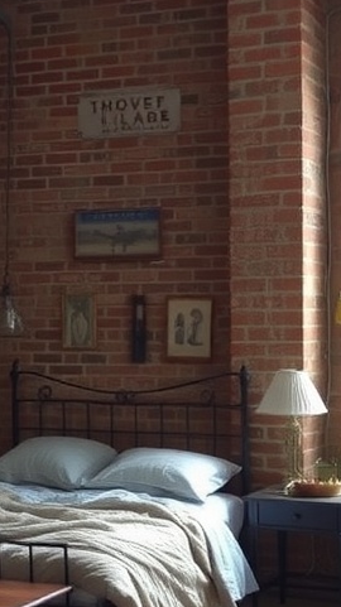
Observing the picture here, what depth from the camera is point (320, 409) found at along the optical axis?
5446mm

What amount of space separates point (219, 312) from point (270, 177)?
0.84 meters

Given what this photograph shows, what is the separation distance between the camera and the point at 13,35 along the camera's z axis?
6.68 metres

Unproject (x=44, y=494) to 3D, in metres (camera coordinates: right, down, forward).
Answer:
(-0.62, 0.95, 5.47)

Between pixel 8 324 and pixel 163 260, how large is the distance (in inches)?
37.6

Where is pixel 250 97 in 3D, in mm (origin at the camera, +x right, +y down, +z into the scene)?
(421, -1077, 5885)

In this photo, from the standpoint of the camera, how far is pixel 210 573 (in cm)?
494

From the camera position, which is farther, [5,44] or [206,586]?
[5,44]

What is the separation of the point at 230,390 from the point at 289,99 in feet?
5.15

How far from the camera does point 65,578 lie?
4.21m

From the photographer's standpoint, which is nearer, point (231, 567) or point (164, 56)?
point (231, 567)

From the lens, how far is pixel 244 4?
590cm

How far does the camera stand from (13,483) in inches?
227

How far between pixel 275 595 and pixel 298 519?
0.68 meters

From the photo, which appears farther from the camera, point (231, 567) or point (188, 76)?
point (188, 76)

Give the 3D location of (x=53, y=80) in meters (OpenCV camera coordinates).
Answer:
(-0.68, -1.31, 6.58)

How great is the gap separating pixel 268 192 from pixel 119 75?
1.25m

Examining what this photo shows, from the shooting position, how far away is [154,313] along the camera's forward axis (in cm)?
632

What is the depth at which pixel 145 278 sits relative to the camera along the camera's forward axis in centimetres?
635

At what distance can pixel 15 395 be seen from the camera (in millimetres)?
6549

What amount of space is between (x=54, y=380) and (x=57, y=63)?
6.09 ft
